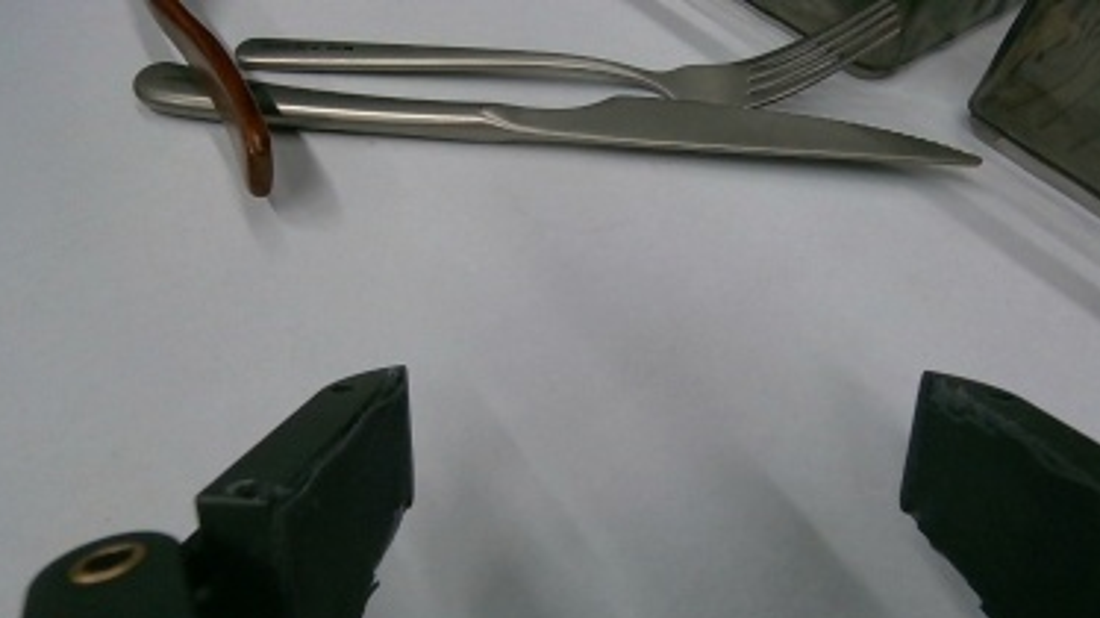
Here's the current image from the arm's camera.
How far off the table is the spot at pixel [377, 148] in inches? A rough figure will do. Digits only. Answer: 0
